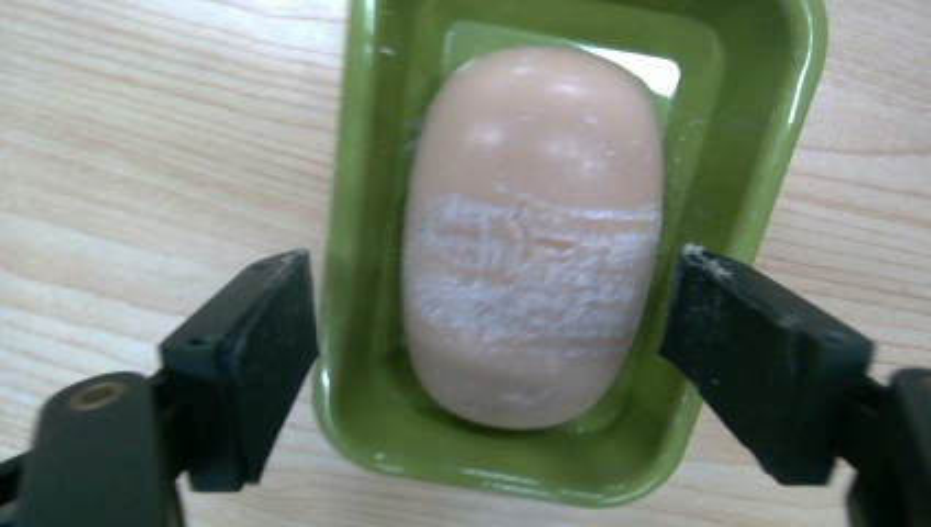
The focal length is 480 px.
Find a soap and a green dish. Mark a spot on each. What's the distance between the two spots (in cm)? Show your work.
Soap: at (534, 231), depth ≈ 8.3 cm
Green dish: at (374, 165), depth ≈ 9.8 cm
Gap in the image plane ≈ 3.4 cm
Depth gap = 9.8 - 8.3 = 1.5 cm
Straight-line distance = √(gap in the image plane² + depth gap²) = √(3.4² + 1.5²) = 3.7 cm
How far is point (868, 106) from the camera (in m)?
0.125
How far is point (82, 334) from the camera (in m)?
0.152
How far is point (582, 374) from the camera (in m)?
0.092
